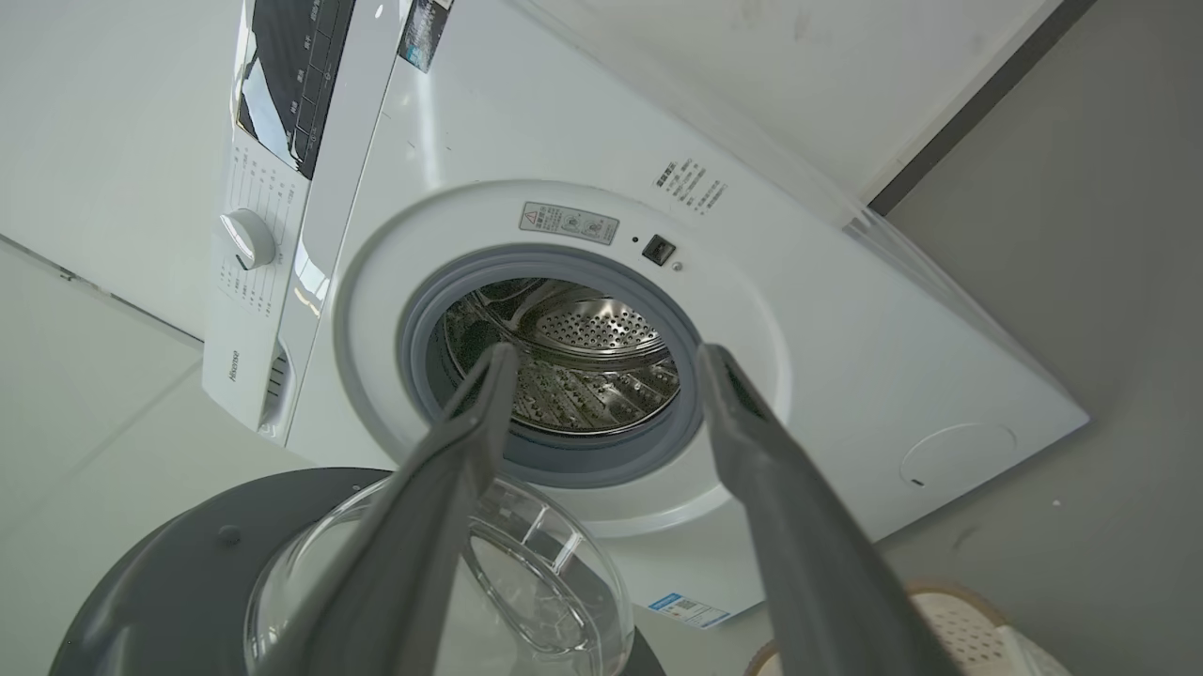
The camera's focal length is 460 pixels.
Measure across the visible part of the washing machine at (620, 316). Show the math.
Physical size ≈ 83.7 cm
Opposite edges: (229, 145), (990, 478)
Size in the image = √((990 − 229)² + (478 − 145)²) = 831 px
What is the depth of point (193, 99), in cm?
99.1
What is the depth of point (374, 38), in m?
0.328
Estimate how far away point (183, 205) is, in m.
1.154
